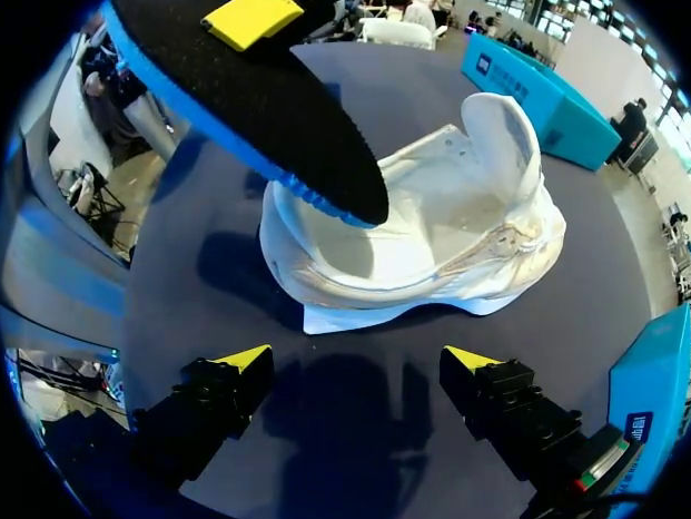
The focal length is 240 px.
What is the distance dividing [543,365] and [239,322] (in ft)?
1.000

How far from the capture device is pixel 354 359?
0.574 ft

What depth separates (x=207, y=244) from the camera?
8.66 inches

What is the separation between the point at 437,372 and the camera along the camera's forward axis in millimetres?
168

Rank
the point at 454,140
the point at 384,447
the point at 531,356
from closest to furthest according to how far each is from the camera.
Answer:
1. the point at 454,140
2. the point at 384,447
3. the point at 531,356

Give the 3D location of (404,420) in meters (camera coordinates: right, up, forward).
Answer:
(0.046, -0.130, 0.152)

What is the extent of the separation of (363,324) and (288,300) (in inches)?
2.65

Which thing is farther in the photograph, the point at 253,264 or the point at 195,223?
the point at 195,223

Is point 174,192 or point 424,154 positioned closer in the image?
point 424,154

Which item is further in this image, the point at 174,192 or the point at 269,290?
the point at 174,192

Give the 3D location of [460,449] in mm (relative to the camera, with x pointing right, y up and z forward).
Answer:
(98, -166, 135)

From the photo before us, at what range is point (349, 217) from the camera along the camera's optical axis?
0.269 feet

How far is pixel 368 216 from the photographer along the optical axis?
88 mm

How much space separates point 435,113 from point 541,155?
0.225 metres

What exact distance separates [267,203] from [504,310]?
22.2 cm

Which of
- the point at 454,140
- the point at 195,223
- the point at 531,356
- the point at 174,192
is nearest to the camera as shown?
the point at 454,140

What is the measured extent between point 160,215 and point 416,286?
0.322 m

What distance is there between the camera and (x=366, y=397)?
0.532 feet

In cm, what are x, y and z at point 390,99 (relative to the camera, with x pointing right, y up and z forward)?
(7.3, 27.7, 33.2)

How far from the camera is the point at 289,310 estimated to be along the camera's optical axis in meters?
0.192

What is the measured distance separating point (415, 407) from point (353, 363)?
0.211 ft

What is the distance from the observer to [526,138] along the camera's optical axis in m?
0.064

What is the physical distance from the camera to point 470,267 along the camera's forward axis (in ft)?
0.352
